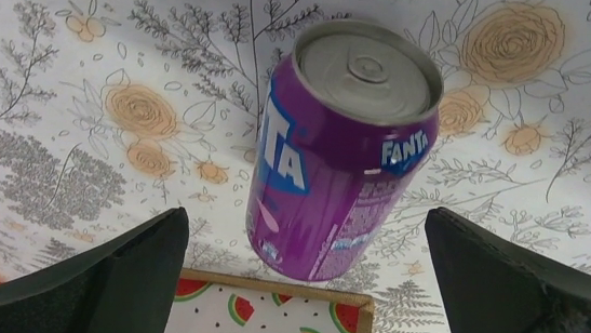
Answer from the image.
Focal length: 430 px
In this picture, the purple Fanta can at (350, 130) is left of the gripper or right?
right
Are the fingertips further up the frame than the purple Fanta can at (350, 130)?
no
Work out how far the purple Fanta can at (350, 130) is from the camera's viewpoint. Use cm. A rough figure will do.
13 cm
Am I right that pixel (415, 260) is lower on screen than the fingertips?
yes
